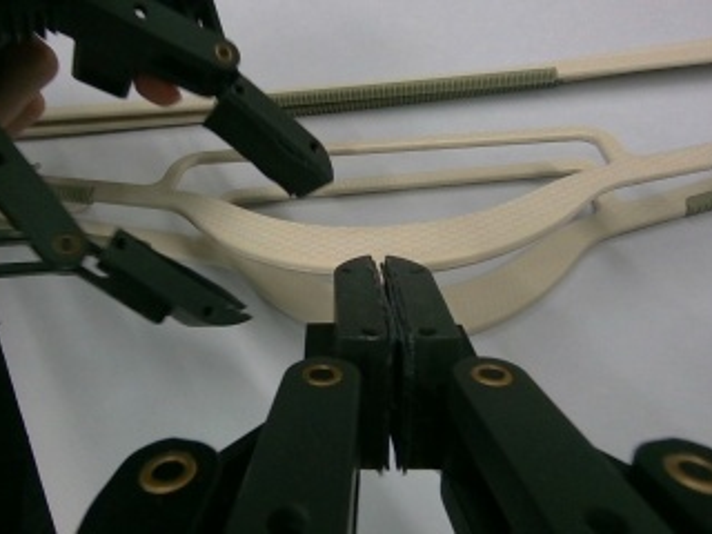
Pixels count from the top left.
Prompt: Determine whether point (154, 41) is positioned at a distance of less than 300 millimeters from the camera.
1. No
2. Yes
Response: 2. Yes

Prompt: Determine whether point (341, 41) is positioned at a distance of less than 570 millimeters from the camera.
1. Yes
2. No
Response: 1. Yes

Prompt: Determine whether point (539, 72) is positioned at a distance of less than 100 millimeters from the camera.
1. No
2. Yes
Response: 1. No

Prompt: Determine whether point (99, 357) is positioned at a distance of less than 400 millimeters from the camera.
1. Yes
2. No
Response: 1. Yes

